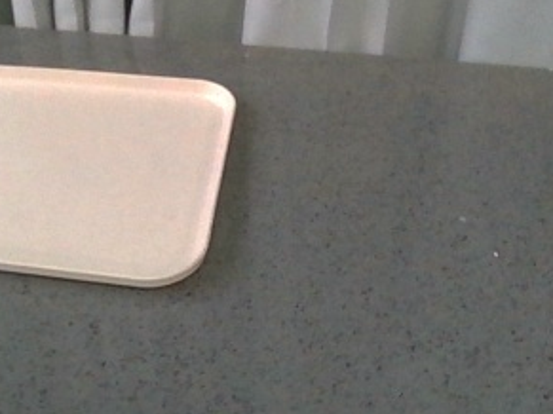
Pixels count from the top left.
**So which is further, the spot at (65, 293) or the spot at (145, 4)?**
The spot at (145, 4)

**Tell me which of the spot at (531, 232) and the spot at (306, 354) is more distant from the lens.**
The spot at (531, 232)

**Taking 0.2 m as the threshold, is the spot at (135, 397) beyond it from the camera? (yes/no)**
Yes

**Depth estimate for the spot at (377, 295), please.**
Around 0.440 m

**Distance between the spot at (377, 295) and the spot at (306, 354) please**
Around 0.061 m

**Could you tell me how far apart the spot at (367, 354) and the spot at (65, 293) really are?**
Around 0.167 m

